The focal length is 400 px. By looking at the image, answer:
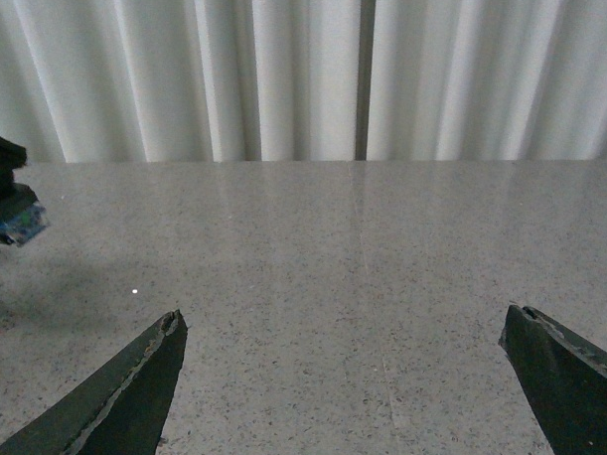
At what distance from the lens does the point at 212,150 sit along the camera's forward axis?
0.694 m

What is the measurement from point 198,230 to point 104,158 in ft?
1.206

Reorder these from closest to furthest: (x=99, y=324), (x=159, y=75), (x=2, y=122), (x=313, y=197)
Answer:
1. (x=99, y=324)
2. (x=313, y=197)
3. (x=159, y=75)
4. (x=2, y=122)

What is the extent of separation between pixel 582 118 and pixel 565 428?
2.395 feet

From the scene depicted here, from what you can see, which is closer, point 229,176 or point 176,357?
point 176,357

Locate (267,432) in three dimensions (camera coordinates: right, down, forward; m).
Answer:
(-0.022, 0.128, 0.243)

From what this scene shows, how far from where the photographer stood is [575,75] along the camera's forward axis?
24.43 inches

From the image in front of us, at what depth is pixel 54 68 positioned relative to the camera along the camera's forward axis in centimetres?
61.3

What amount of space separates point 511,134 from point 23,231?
683 millimetres

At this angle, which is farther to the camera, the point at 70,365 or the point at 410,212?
the point at 410,212

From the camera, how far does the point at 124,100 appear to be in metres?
0.672

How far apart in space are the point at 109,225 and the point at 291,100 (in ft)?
1.142

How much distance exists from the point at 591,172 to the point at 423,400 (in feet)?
1.803

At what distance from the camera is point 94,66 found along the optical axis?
642mm

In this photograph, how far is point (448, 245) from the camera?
430mm

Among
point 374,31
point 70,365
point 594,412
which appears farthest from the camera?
point 374,31

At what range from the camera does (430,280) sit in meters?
0.376

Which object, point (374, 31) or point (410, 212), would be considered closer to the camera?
point (410, 212)

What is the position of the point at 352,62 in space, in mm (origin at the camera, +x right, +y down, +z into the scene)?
(75, -254, 609)

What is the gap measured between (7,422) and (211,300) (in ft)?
0.528

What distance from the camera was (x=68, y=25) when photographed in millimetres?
598

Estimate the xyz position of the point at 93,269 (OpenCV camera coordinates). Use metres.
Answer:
(-0.212, 0.043, 0.396)

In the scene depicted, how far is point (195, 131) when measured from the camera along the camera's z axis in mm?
703
